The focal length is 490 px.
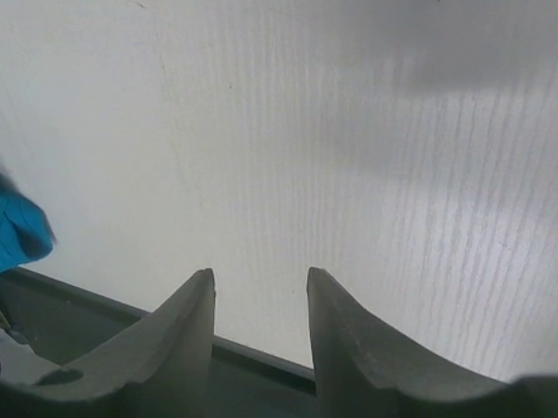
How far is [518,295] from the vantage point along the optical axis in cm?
21.3

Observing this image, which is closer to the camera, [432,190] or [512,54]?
[512,54]

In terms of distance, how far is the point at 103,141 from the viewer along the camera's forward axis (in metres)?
0.264

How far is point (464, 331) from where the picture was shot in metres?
0.239

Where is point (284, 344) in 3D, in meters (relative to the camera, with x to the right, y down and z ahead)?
(0.004, 0.087, 0.309)

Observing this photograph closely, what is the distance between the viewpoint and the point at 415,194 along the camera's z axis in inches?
8.05

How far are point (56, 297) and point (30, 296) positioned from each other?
34 mm

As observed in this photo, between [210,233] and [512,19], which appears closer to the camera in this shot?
[512,19]

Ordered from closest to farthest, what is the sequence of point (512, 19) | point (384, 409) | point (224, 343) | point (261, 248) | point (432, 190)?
1. point (384, 409)
2. point (512, 19)
3. point (432, 190)
4. point (261, 248)
5. point (224, 343)

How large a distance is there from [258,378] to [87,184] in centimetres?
17.6

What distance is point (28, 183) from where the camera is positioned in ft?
1.040

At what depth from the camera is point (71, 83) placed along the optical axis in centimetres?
24.8

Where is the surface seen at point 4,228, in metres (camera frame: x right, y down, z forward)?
(-0.185, 0.013, 0.321)

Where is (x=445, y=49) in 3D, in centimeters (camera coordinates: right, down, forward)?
(5.7, -5.4, 16.7)

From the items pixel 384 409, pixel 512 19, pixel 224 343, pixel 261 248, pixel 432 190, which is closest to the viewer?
pixel 384 409

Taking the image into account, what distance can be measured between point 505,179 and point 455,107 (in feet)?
0.112

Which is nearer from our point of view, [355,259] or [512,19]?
[512,19]

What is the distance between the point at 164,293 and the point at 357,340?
10.16 inches

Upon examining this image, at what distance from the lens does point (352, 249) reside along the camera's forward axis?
0.237 metres

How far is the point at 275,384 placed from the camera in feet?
1.105

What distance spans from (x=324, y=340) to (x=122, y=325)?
0.973 feet

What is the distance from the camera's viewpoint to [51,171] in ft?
0.982

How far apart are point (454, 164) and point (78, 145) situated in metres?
0.201
